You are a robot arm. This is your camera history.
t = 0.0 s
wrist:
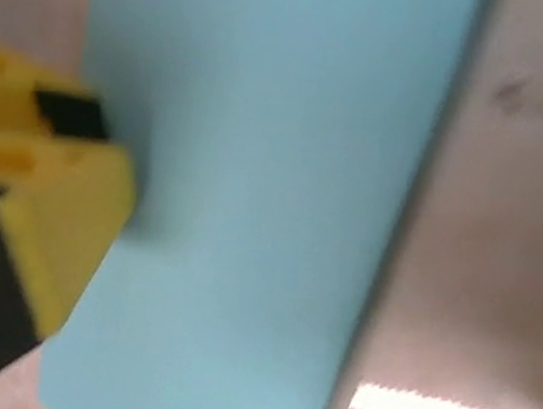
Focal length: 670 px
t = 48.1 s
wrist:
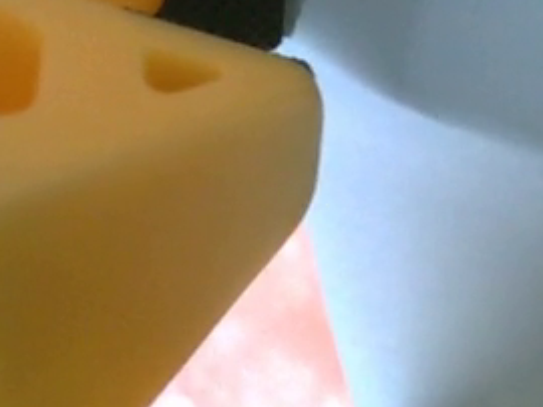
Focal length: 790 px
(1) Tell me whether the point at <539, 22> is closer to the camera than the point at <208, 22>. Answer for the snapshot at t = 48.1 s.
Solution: Yes
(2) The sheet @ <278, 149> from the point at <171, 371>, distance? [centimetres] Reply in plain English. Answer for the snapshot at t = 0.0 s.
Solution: Measured in 3D, the distance from the sheet @ <278, 149> to the point at <171, 371> is 6 centimeters.
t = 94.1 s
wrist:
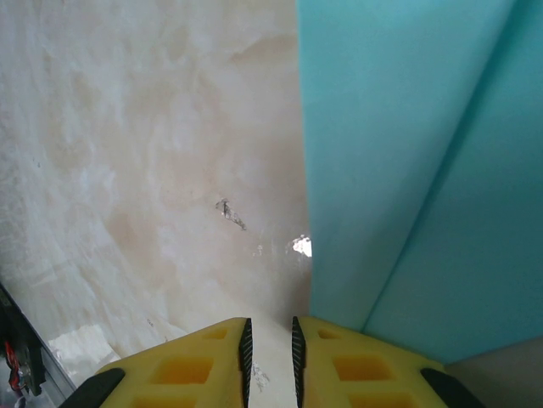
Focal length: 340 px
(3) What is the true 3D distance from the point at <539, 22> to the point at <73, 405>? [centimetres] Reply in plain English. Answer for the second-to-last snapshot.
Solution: The distance of the point at <539, 22> from the point at <73, 405> is about 5 centimeters.
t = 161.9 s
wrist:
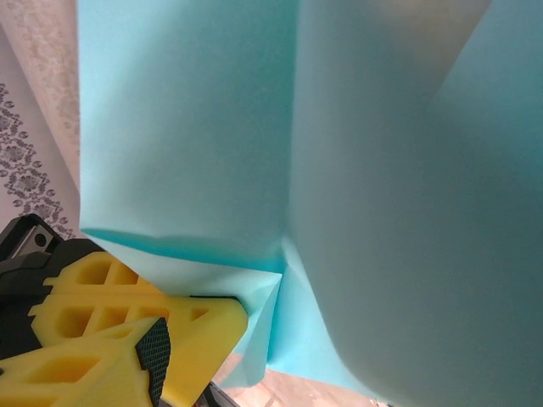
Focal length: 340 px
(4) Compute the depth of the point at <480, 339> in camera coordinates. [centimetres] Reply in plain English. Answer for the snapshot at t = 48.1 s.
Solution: The depth at the point at <480, 339> is 8 centimeters.
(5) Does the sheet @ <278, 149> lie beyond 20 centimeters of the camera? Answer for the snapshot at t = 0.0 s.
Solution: No
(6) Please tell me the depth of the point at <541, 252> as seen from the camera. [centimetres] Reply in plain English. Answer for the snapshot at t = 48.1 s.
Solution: The point at <541, 252> is at a depth of 7 centimeters.
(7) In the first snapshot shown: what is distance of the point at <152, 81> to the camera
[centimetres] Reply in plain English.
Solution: The distance from the camera to the point at <152, 81> is 15 centimeters.
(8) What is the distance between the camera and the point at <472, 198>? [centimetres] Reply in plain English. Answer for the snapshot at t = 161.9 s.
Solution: The camera is separated from the point at <472, 198> by 7 centimeters.
